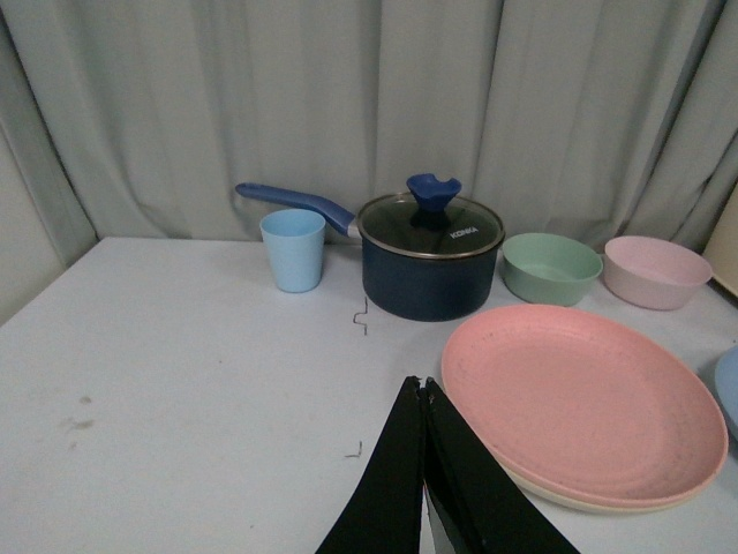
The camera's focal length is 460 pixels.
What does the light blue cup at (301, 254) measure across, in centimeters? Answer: 6.3 centimeters
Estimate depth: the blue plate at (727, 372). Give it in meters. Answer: 0.427 meters
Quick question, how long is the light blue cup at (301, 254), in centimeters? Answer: 10.2 centimeters
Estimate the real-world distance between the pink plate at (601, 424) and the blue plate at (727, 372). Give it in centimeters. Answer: 14.8 centimeters
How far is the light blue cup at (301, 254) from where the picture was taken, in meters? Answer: 0.529 meters
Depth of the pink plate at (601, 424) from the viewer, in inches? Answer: 15.3 inches
